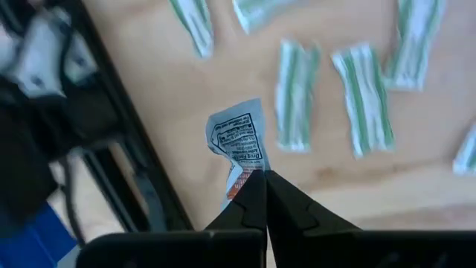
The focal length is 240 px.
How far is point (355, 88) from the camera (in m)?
0.184
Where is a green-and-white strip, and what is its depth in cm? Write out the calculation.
Pixel: (355, 60)
Endpoints: (352, 47), (376, 149)
Size in the image = √((376 - 352)² + (149 - 47)²) = 105 px
Actual size ≈ 8.4 cm
Depth = focal length · actual size / size in the image = 240 · 8.4 / 105 = 19.2 cm
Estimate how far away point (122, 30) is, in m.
0.213
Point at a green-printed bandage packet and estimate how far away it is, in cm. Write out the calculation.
Pixel: (300, 59)
Endpoints: (289, 150), (301, 46)
Size in the image = √((301 - 289)² + (150 - 46)²) = 105 px
Actual size ≈ 8.7 cm
Depth = focal length · actual size / size in the image = 240 · 8.7 / 105 = 19.9 cm
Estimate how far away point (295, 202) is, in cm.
7.3
